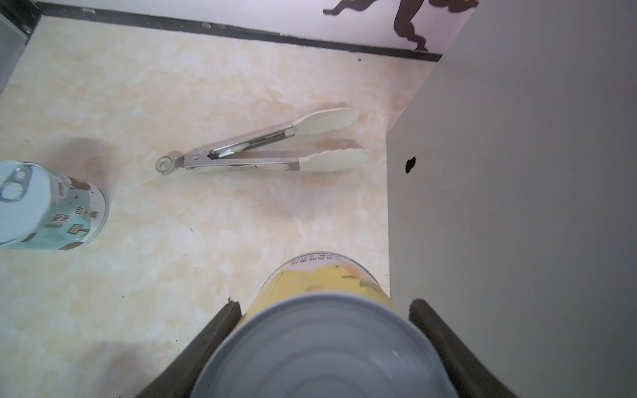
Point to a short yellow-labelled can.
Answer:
(323, 344)

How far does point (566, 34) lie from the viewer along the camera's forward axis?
0.337ft

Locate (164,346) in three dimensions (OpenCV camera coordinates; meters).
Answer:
(-0.161, 0.151, 0.227)

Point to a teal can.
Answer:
(48, 206)

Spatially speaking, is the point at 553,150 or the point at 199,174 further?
the point at 199,174

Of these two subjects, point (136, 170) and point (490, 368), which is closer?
point (490, 368)

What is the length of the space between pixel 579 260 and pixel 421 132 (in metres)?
0.160

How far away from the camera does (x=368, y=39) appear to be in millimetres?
394

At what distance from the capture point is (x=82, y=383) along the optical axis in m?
0.212

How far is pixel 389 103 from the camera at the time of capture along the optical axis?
346 mm

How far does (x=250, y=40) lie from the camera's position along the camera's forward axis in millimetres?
350

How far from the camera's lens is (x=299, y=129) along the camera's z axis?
29.9cm

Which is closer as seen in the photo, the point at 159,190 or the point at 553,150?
the point at 553,150

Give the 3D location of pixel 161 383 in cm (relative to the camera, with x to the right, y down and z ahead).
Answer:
(-4.0, 4.6, 5.6)

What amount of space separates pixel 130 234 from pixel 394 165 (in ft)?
1.056

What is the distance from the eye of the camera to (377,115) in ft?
1.104

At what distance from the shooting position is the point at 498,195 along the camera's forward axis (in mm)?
131

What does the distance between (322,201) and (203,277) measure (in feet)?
0.522

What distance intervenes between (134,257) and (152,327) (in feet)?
0.239
